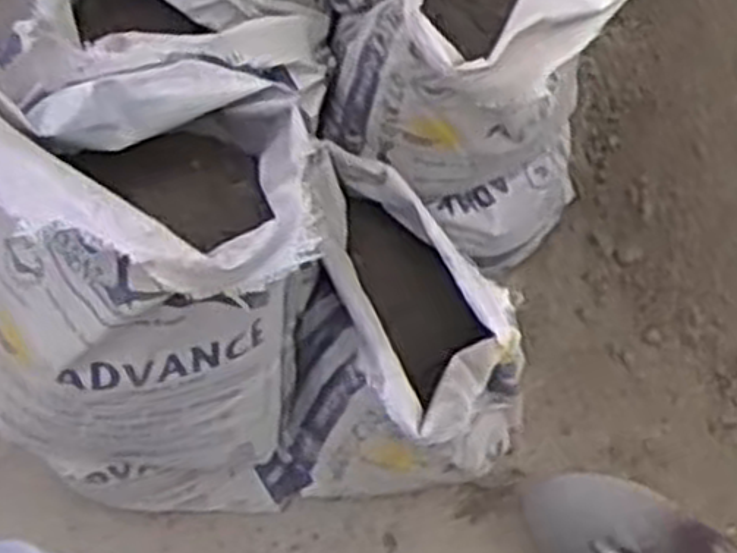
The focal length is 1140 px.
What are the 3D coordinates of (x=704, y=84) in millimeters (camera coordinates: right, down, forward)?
(496, -284, 1689)

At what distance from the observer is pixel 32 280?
3.328ft

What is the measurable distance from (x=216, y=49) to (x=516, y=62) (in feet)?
1.090

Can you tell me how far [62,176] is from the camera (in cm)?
89.4

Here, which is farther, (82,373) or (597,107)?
(597,107)

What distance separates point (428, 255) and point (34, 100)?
1.567ft

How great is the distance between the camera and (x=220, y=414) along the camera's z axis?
3.938 feet

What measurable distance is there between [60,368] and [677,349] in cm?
93.9

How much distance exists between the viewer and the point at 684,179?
1.675 meters

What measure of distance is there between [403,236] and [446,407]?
0.219m

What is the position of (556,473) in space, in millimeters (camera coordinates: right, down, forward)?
(252, 264, 1550)

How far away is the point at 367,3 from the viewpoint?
121.6 cm

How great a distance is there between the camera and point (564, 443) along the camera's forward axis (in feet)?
5.204

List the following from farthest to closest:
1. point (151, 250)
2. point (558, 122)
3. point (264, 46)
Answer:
point (558, 122)
point (264, 46)
point (151, 250)

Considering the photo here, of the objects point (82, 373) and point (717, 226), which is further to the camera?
point (717, 226)

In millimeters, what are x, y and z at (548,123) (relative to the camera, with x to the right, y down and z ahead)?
(231, -196, 1468)

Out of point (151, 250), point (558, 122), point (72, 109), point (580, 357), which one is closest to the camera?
point (151, 250)

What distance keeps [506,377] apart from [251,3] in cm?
49.1

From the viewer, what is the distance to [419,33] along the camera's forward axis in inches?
42.18

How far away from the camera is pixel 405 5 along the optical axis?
1083 mm

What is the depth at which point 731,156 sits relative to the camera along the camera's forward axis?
5.388 ft

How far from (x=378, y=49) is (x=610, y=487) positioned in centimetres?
64.3

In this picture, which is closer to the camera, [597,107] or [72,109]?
[72,109]
